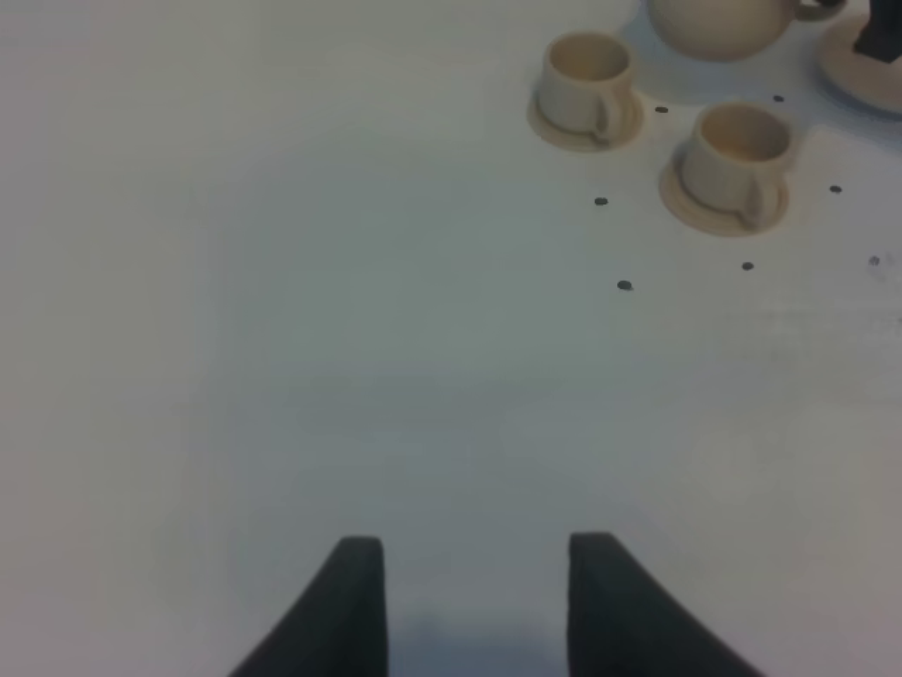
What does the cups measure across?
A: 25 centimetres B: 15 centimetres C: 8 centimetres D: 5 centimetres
D: 5 centimetres
